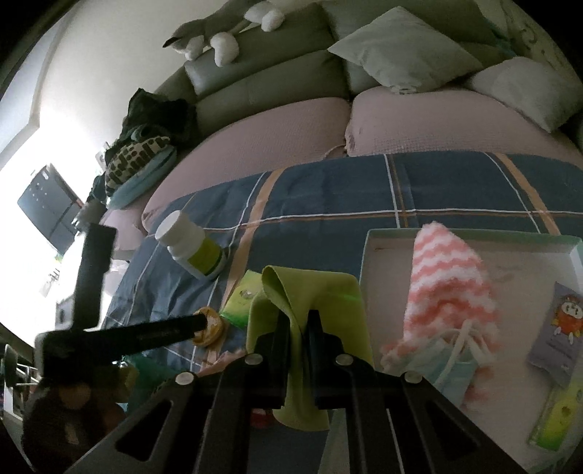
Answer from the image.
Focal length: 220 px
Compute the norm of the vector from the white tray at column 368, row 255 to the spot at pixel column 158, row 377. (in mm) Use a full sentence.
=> The 3D distance between the white tray at column 368, row 255 and the spot at pixel column 158, row 377 comes to 245 millimeters.
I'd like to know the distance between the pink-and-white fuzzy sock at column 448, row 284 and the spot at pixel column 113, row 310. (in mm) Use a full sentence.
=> The estimated distance from the spot at pixel column 113, row 310 to the pink-and-white fuzzy sock at column 448, row 284 is 541 millimeters.
